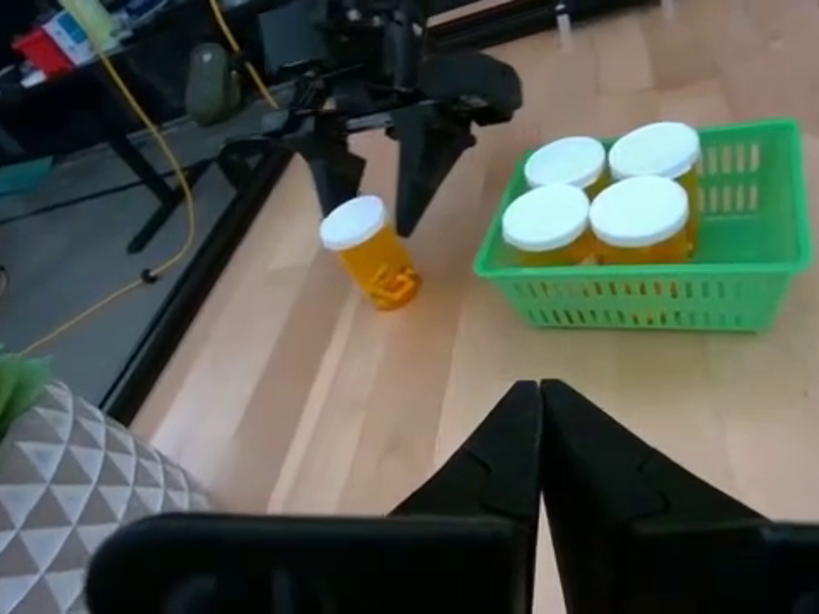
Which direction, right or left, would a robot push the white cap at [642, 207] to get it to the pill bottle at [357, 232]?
left

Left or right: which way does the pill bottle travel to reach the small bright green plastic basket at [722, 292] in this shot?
right

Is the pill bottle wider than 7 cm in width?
no

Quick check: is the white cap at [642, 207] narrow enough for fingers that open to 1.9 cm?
no

